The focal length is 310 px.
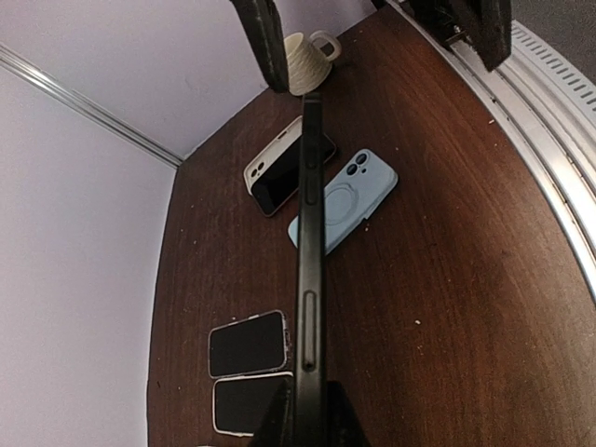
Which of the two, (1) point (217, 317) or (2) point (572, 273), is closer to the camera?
(2) point (572, 273)

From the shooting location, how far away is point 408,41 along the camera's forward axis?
16.86 inches

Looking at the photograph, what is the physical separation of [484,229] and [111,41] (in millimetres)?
833

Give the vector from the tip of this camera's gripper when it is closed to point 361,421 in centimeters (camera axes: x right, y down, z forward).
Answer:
(5.2, 12.7, 16.7)

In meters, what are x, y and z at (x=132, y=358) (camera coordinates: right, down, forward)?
(-0.363, 0.263, 0.551)

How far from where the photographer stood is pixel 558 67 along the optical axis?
0.246 meters

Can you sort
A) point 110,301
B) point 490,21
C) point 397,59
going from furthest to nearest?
1. point 110,301
2. point 397,59
3. point 490,21

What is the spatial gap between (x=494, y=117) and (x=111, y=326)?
0.738 m

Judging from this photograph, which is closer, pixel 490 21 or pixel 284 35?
pixel 490 21

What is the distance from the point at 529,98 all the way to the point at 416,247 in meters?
0.215

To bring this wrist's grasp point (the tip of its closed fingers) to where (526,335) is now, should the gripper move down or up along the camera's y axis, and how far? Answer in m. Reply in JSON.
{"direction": "down", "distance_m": 0.030}

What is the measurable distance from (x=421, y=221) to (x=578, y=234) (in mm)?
158

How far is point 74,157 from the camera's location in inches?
24.23

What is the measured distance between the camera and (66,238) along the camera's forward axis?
0.538m

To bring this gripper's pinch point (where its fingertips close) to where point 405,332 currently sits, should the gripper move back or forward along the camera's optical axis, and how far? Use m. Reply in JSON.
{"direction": "forward", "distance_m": 0.179}

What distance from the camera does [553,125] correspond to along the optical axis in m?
0.238

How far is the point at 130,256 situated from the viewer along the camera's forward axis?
0.654m

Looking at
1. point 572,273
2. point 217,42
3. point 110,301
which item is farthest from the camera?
point 217,42

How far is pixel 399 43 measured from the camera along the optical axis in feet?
1.443

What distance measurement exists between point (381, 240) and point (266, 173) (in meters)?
0.234

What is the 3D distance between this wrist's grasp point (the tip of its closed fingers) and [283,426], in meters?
0.029

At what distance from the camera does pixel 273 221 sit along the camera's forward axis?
45.8 centimetres

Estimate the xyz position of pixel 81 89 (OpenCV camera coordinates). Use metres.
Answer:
(-0.612, -0.390, 0.641)

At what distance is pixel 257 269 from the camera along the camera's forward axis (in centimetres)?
44.1

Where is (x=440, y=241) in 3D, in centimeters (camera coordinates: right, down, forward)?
(12.9, 0.8, 28.5)

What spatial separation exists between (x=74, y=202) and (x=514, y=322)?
0.807 metres

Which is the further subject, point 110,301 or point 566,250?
point 110,301
